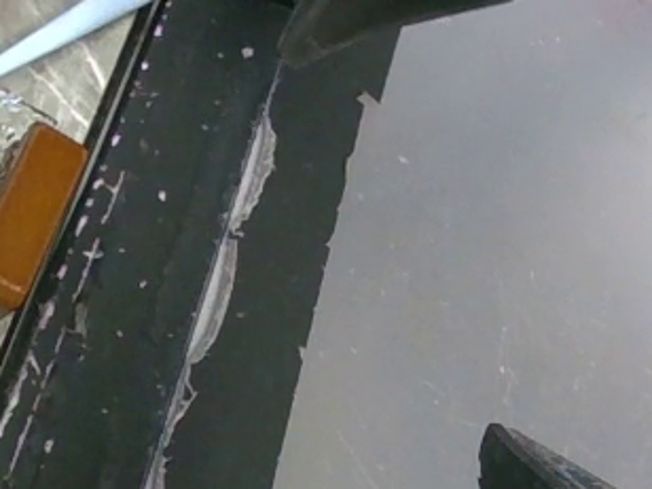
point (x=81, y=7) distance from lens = 0.385m
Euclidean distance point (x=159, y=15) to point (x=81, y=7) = 0.045m
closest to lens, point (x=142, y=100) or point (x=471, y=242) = point (x=142, y=100)
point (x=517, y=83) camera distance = 0.569m
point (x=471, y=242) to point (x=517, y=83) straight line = 0.122m
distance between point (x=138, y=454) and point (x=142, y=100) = 0.152m
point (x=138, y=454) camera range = 0.345m
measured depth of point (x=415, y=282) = 0.465m
